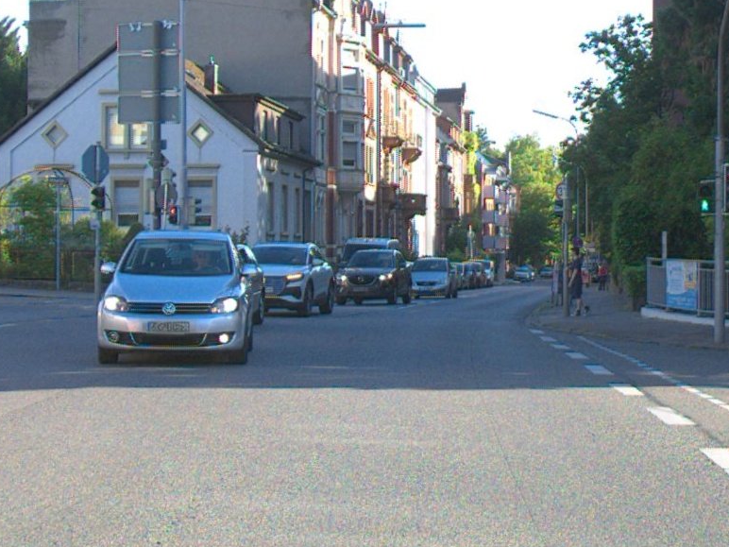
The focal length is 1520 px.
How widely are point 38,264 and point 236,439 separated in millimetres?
39387

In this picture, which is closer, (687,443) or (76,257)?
(687,443)

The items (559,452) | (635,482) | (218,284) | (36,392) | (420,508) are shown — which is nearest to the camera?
(420,508)

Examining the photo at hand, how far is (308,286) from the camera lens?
34157 mm

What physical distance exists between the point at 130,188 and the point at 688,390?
166 feet

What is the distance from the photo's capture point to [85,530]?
8063 millimetres

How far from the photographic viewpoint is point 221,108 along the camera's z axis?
63357 millimetres

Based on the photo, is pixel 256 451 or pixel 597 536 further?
pixel 256 451

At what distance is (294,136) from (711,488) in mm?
63270

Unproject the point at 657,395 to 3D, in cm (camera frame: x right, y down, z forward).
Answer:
(295, 117, 1521)

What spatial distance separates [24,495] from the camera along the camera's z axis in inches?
358

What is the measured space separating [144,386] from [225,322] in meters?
2.57

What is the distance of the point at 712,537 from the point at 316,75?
68781 mm

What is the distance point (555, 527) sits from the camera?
798 centimetres

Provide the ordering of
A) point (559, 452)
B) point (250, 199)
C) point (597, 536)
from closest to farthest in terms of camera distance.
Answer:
point (597, 536) → point (559, 452) → point (250, 199)

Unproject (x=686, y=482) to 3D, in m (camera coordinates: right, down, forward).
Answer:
(2.00, 1.24, 9.41)

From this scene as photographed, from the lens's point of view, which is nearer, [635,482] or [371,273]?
[635,482]

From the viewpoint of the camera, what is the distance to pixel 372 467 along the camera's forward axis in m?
10.1

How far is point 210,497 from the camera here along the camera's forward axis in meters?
8.93

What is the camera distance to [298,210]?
7177 centimetres

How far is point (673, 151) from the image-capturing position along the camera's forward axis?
142 ft

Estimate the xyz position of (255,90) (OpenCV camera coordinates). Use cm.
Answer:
(-530, -853, 7497)

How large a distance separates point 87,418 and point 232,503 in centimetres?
435
